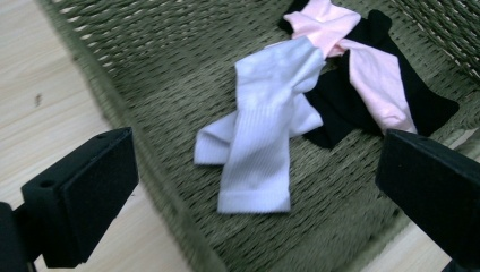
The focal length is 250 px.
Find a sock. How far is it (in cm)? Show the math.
Position in the image: (277, 71)
Edge pixels: (260, 212), (282, 43)
Span in pixels = √((282 - 260)² + (212 - 43)²) = 170 px
Real span ≈ 17.1 cm
Distance = focal length × real span / span in pixels = 250 × 17.1 / 170 = 25.1 cm
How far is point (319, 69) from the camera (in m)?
0.251
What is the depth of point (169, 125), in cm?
26.0
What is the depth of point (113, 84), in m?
0.266
